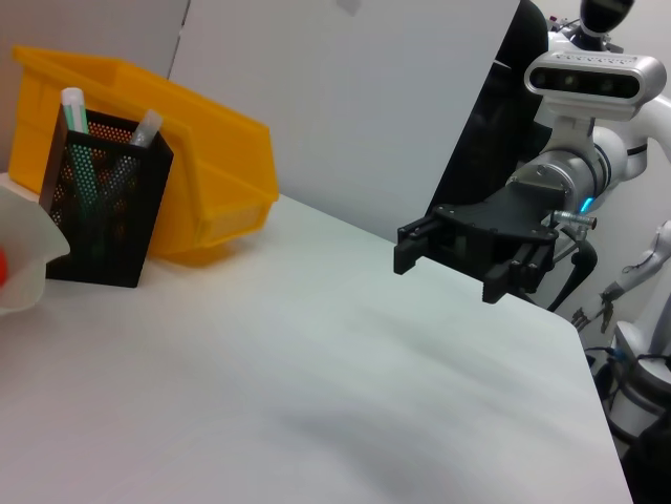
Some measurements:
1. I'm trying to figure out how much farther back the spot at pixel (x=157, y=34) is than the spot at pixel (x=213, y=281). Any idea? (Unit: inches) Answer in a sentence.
The gap is 10.6 in.
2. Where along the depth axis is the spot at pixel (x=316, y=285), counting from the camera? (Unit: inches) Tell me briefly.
About 24.5 in from the camera.
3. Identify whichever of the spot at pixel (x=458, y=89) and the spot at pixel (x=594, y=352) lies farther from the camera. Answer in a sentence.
The spot at pixel (x=594, y=352) is the more distant one.
